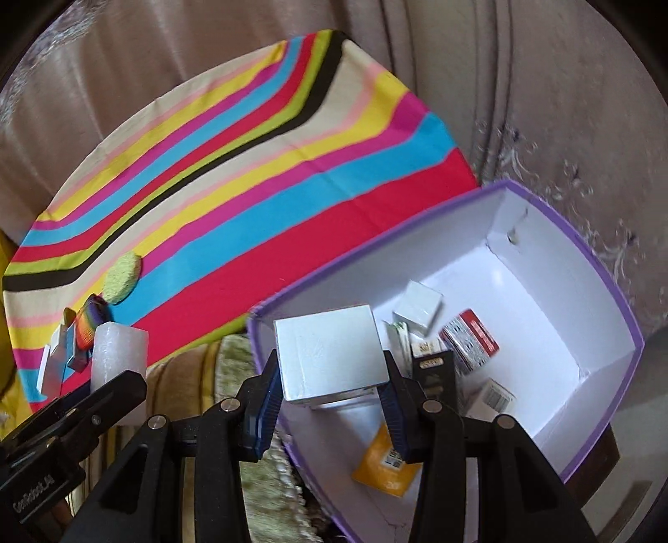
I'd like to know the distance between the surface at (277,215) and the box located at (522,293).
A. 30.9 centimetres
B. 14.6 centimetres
A
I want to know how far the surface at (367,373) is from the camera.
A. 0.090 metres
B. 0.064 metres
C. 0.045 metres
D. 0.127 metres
A
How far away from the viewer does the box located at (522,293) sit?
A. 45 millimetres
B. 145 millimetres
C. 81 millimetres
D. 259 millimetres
D
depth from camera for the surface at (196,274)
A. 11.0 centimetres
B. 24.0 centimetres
B
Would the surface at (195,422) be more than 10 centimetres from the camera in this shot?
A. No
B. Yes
A
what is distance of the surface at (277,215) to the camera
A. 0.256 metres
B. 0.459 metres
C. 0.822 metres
A
